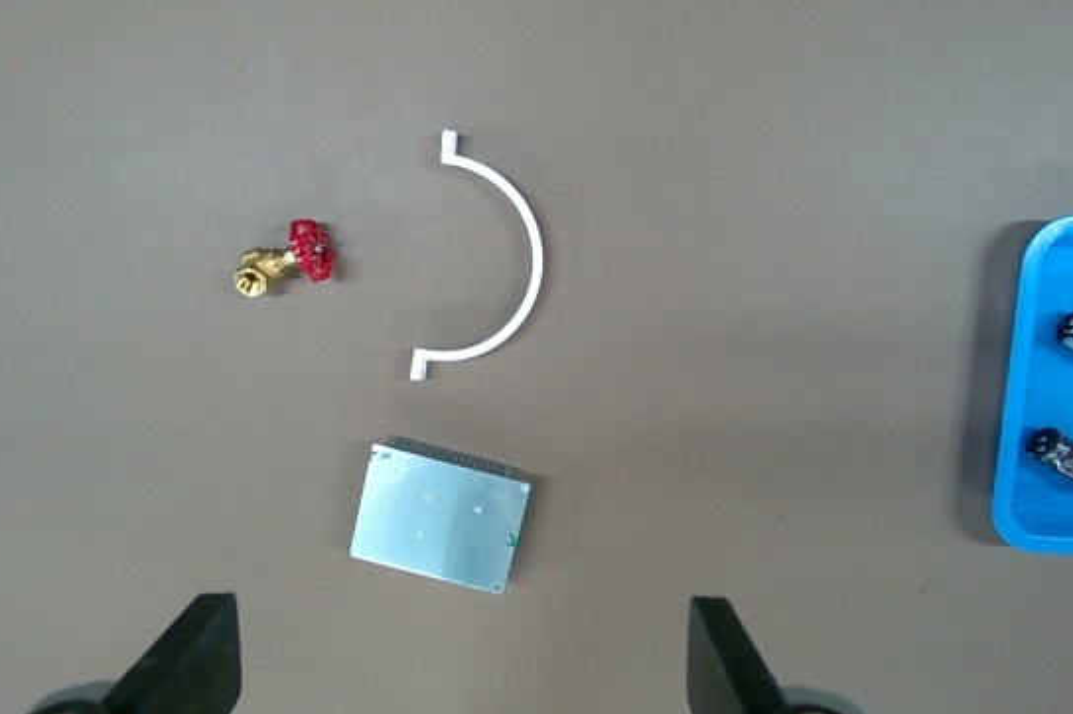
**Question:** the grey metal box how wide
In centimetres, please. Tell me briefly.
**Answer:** Approximately 13.0 centimetres.

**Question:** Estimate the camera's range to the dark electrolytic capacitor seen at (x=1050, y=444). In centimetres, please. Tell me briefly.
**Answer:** Its depth is about 59.2 centimetres.

